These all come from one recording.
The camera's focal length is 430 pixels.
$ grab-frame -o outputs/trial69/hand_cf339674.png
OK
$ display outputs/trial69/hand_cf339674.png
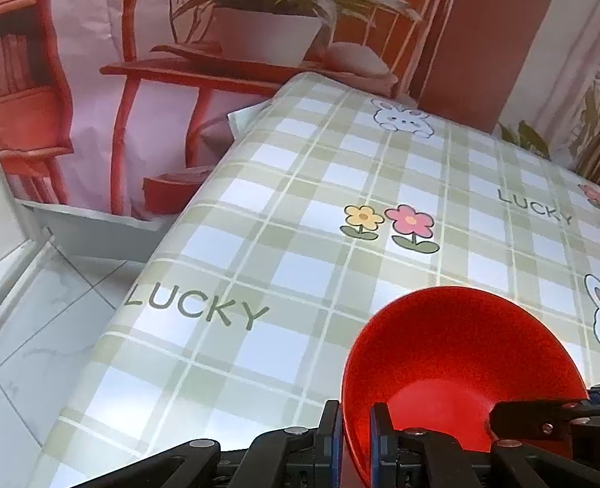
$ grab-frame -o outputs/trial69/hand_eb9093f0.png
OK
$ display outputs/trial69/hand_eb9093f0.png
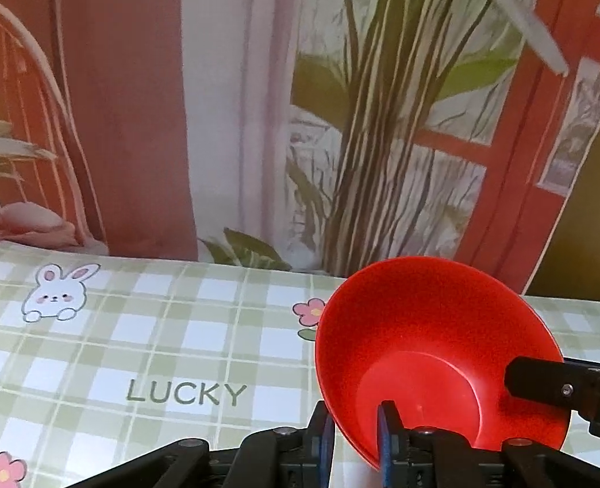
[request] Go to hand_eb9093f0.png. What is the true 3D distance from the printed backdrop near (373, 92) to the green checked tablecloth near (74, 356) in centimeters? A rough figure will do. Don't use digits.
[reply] thirty-two centimetres
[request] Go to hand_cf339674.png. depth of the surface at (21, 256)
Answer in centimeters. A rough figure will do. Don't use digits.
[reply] eighty-one centimetres
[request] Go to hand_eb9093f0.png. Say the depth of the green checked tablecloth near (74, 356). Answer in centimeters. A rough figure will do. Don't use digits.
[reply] thirty centimetres
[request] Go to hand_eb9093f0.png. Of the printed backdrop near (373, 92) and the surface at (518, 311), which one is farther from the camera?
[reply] the printed backdrop near (373, 92)
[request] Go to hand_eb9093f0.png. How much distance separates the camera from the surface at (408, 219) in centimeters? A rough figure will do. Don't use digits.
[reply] forty-two centimetres
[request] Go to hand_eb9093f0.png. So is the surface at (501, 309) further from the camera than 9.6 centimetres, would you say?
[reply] yes
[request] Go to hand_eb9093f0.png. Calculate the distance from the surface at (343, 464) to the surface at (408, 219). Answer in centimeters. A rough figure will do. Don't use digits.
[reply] twenty-five centimetres
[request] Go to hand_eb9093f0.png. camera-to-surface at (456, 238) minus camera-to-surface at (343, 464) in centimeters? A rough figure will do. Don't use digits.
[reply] seventeen centimetres
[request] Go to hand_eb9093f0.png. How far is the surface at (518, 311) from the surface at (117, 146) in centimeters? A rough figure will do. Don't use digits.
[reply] thirty-five centimetres
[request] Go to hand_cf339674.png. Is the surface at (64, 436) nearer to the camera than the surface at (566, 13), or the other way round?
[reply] the surface at (64, 436)
